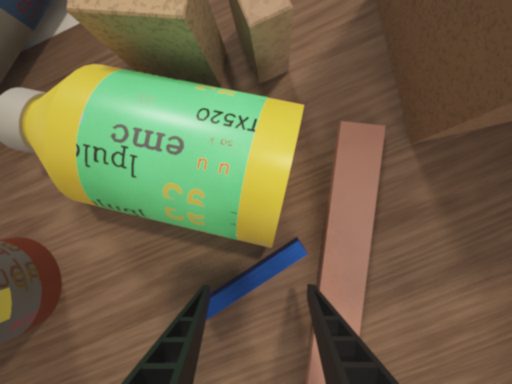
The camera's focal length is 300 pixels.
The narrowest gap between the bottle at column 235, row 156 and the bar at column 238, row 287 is 0.01 metres.
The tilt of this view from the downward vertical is 5 deg.
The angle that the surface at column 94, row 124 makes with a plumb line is 88 deg.
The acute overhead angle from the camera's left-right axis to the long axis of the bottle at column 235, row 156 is 13 deg.
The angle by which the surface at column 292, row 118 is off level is 39 deg.
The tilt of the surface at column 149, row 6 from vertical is 90 deg.
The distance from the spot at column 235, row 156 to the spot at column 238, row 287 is 0.08 metres.
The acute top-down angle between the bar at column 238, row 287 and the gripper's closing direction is 33 deg.
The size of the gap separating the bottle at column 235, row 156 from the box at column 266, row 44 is 0.02 metres.
